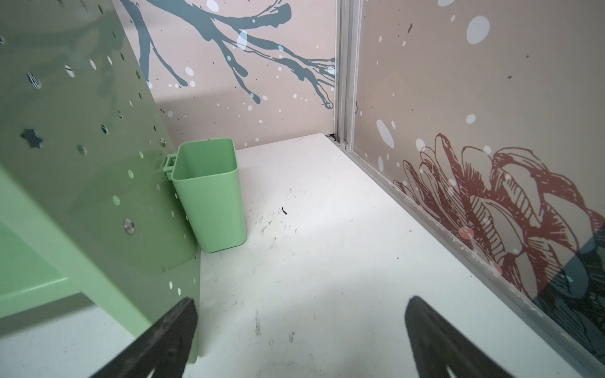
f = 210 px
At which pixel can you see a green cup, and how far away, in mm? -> [210, 196], 209 millimeters
